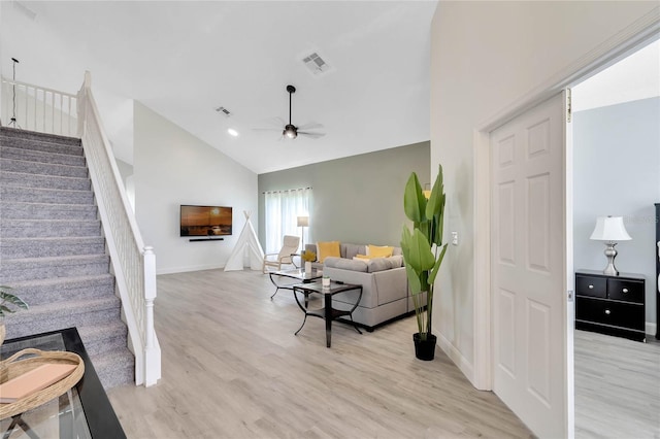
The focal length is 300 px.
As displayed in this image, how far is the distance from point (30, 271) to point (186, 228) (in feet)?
16.3

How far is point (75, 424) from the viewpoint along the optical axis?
1020 millimetres

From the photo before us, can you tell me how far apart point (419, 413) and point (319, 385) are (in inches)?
30.1

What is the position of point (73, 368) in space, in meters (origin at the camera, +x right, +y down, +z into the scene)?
(-1.01, 0.59, 1.19)

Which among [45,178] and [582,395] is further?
[45,178]

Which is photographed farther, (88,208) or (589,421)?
(88,208)

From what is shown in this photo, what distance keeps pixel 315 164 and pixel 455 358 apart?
581 centimetres

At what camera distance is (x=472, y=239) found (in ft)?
7.95

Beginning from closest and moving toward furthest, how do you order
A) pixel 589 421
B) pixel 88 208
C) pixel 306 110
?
pixel 589 421
pixel 88 208
pixel 306 110

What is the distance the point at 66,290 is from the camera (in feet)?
8.81

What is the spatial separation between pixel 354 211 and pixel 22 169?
536 cm

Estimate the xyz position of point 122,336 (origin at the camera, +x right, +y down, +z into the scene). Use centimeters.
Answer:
(-178, 100, 259)

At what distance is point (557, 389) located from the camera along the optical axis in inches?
64.6

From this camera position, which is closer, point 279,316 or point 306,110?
point 279,316

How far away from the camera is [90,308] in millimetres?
2625

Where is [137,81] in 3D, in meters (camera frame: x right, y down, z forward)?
(-3.79, -2.72, 5.97)

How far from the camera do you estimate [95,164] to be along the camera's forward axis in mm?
3686

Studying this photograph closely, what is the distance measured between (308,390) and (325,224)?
5.36m

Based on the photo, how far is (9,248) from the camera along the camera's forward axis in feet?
9.05

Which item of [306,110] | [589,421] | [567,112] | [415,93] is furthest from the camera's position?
[306,110]

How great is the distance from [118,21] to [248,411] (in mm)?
5600

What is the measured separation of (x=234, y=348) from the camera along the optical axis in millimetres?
3086

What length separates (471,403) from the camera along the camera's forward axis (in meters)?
2.13
